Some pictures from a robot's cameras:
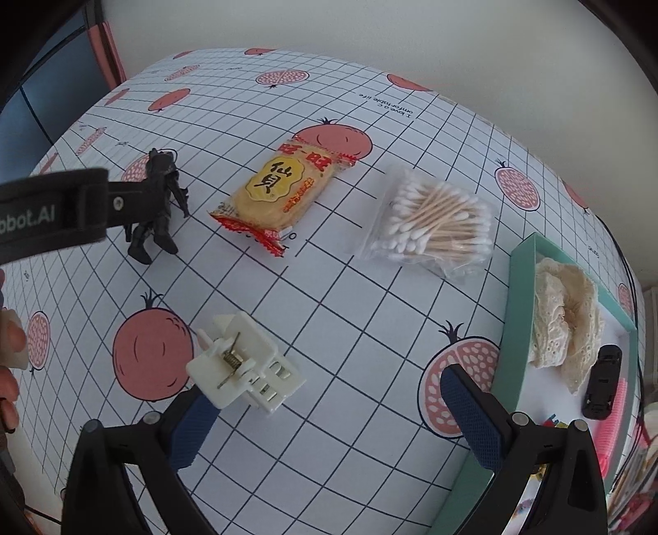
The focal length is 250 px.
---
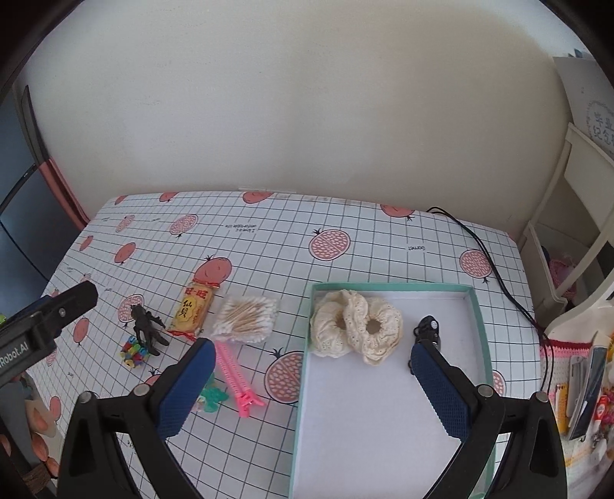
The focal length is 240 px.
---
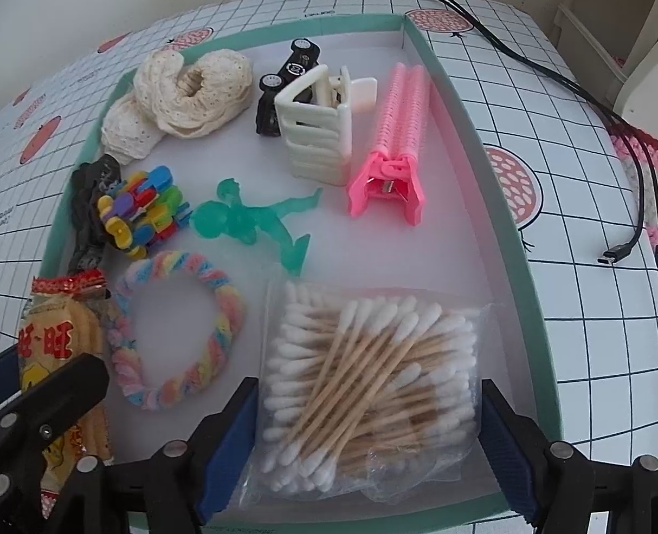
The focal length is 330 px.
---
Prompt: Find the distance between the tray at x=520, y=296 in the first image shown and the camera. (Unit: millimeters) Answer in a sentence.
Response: That's 135 mm.

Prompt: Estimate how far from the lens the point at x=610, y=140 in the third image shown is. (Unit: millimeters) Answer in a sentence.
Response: I'd estimate 166 mm.

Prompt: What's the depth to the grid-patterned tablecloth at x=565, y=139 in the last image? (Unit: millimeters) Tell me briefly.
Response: Close to 168 mm.

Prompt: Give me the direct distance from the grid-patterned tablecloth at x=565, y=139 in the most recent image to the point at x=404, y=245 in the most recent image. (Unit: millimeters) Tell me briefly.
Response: Approximately 145 mm.

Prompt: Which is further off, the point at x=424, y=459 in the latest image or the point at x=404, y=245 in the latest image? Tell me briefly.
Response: The point at x=404, y=245 in the latest image, I'd say.

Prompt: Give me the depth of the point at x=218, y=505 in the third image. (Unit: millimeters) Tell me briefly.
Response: About 63 mm.

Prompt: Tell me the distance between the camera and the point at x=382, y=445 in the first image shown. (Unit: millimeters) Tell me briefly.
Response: 117 mm, roughly.

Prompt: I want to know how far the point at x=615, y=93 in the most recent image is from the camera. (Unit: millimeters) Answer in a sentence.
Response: It's 204 mm away.

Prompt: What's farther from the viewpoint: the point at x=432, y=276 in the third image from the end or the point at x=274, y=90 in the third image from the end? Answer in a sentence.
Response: It would be the point at x=274, y=90 in the third image from the end.

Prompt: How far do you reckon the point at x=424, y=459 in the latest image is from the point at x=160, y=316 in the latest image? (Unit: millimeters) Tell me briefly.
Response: About 126 mm, straight-line.

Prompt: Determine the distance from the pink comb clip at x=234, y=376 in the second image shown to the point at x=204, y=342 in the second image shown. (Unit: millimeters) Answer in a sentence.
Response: I get 183 mm.

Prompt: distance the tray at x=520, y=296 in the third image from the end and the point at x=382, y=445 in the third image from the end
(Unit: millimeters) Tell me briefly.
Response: 127 mm

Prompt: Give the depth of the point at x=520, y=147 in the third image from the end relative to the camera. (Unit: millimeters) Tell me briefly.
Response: Looks like 227 mm.

